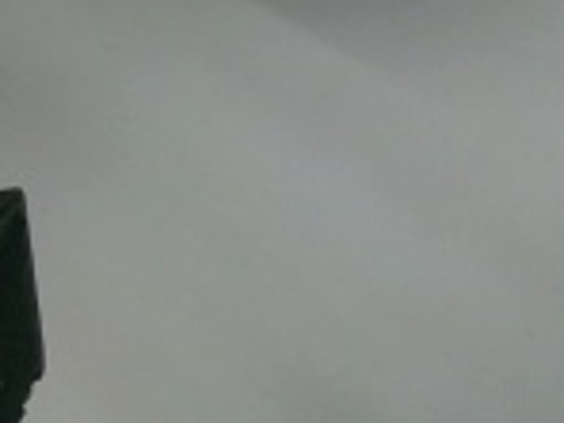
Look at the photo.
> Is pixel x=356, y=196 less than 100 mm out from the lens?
no
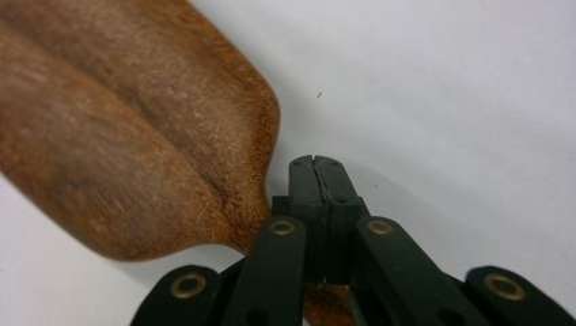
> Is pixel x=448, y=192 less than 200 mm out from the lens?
yes
